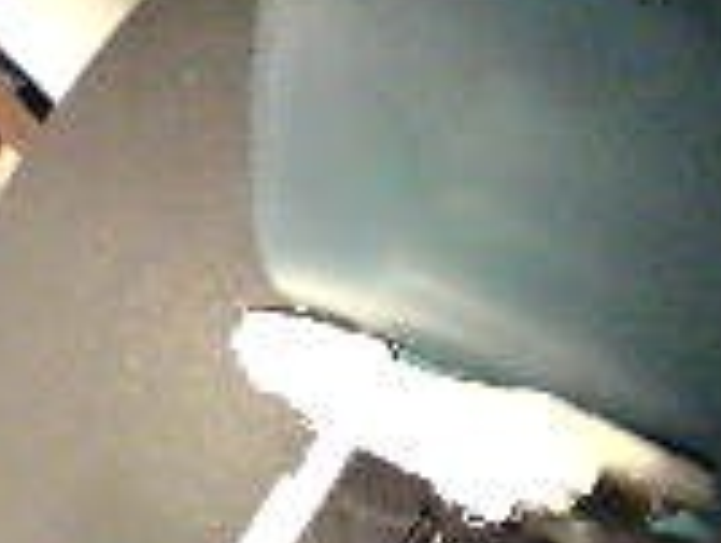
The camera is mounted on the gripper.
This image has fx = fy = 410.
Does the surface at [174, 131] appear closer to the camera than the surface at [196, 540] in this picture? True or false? False.
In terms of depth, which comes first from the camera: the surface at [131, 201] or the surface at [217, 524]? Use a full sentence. Looking at the surface at [131, 201] and the surface at [217, 524], the camera sits closer to the surface at [217, 524].
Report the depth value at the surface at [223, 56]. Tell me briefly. The scene depth at the surface at [223, 56] is 254 millimetres.
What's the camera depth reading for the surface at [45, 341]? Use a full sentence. Relative to the camera, the surface at [45, 341] sits at a depth of 211 millimetres.
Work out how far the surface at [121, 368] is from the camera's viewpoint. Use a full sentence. Relative to the camera, the surface at [121, 368] sits at a depth of 200 millimetres.
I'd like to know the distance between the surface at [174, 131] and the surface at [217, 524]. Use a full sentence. Measured in 3D, the distance from the surface at [174, 131] to the surface at [217, 524] is 231 millimetres.
